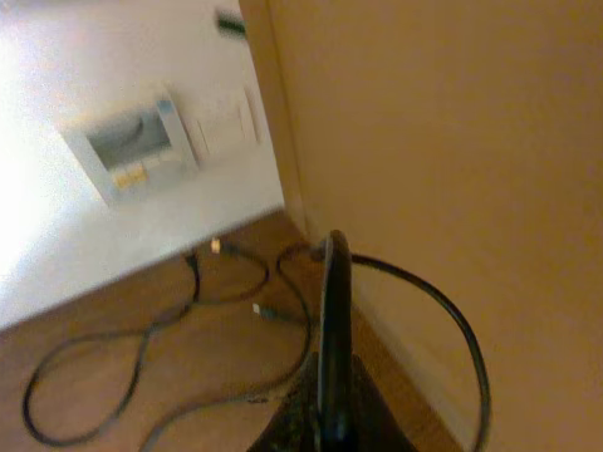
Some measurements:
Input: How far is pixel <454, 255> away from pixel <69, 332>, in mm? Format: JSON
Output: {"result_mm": 540}
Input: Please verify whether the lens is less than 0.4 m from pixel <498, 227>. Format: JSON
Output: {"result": true}
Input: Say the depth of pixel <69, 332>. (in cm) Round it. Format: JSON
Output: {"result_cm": 60}
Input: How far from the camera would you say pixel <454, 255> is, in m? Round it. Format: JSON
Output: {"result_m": 0.33}
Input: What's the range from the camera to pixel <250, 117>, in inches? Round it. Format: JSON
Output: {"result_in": 23}
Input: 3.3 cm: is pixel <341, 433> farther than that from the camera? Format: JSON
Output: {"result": true}
